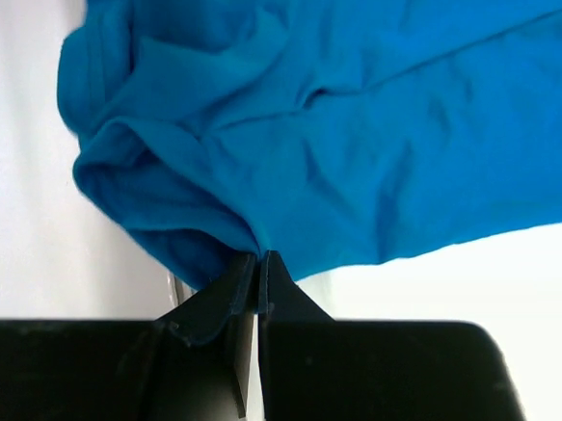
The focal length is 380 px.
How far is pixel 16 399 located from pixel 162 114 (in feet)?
0.60

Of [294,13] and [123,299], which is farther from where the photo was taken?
[123,299]

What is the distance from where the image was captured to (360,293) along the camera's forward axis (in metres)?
0.24

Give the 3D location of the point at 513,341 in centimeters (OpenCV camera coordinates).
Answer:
(14.3, 8.1, 23.1)

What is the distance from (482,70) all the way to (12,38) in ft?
0.99

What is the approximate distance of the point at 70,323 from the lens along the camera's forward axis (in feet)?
0.11

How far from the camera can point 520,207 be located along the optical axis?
0.22 metres

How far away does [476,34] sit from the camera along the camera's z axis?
0.21 meters

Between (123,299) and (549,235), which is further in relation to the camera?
(123,299)

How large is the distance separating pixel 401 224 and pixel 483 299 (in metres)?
0.08

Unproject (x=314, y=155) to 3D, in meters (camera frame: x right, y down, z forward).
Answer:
(0.019, -0.030, 0.210)

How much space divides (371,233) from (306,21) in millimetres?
124

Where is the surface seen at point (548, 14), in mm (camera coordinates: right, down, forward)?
(150, -110, 215)

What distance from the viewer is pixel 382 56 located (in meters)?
0.21

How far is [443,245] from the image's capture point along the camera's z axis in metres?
0.22

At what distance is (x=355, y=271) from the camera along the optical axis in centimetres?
23.9

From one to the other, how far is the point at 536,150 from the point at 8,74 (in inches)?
13.36

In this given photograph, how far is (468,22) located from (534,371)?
0.693ft

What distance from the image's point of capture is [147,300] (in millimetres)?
250

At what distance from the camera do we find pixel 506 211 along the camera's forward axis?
0.22 metres

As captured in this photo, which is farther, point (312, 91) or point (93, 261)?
point (93, 261)
